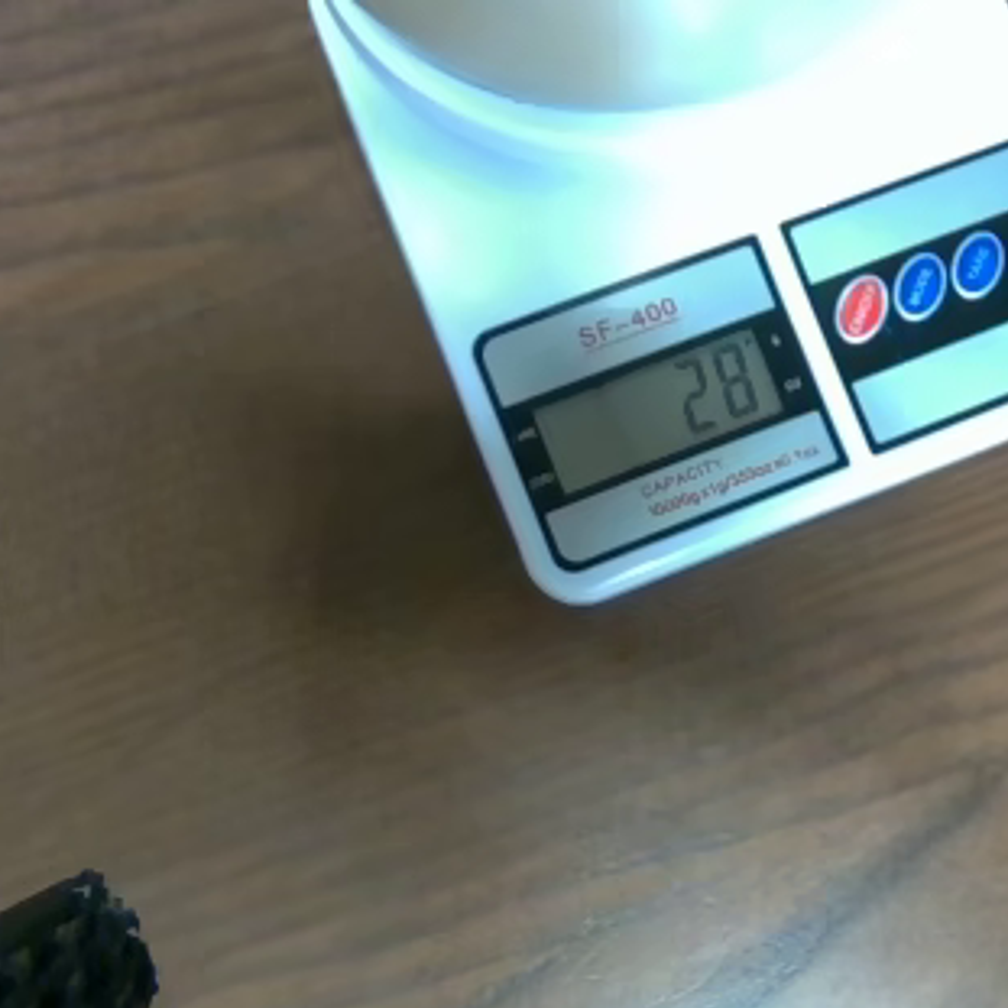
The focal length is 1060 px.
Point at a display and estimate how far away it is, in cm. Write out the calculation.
Pixel: (688, 400)
Edge pixels: (550, 450), (765, 370)
Size in the image = sqrt((765 - 550)**2 + (450 - 370)**2) = 229 px
Actual size ~ 5.0 cm
Distance from the camera = focal length * actual size / size in the image = 1060 * 5.0 / 229 = 23.1 cm
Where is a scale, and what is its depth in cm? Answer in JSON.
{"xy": [782, 290], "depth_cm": 23.2}
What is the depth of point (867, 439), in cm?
23.2
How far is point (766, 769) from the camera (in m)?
0.230
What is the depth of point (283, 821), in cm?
22.3
